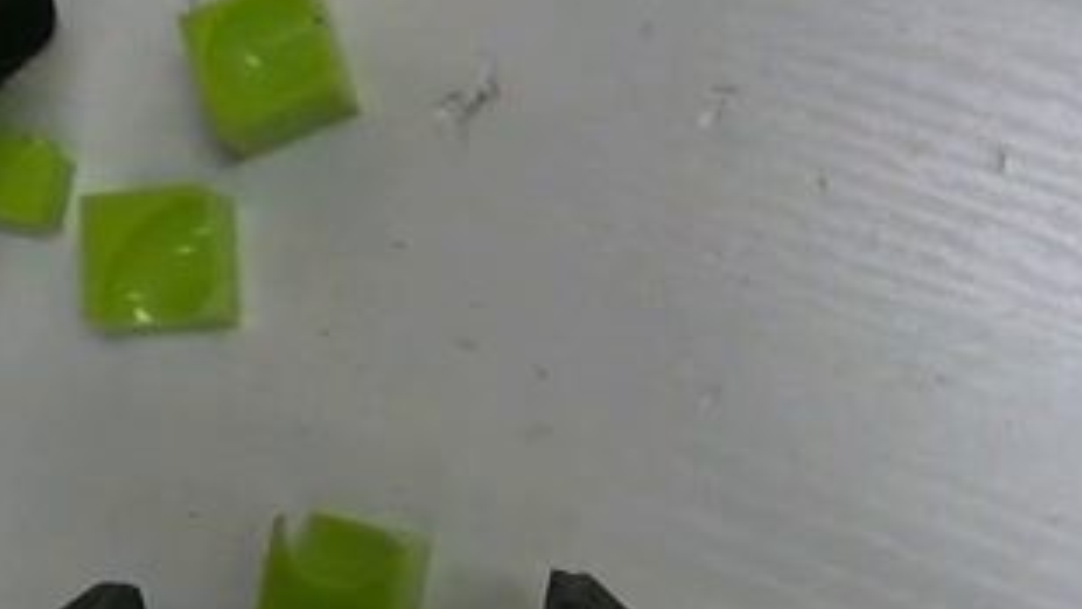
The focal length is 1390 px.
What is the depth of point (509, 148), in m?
0.168
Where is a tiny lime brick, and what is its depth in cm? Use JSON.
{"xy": [162, 243], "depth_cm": 16.8}
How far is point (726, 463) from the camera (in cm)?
16.1
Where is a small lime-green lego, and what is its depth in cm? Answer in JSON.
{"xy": [264, 50], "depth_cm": 16.5}
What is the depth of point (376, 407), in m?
0.171
